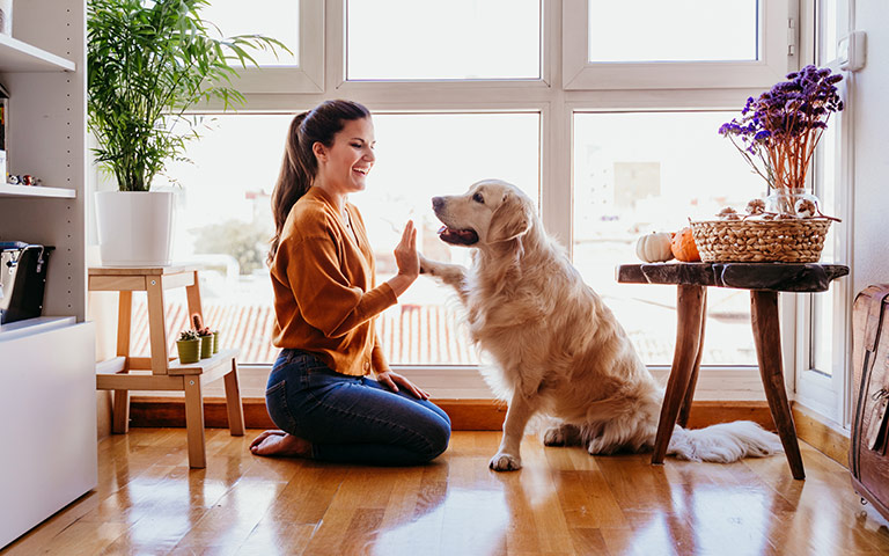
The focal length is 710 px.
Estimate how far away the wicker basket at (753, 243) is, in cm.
194.0
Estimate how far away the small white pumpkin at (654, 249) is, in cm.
237.5
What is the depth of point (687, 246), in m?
2.28
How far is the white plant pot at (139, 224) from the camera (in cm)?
230.9
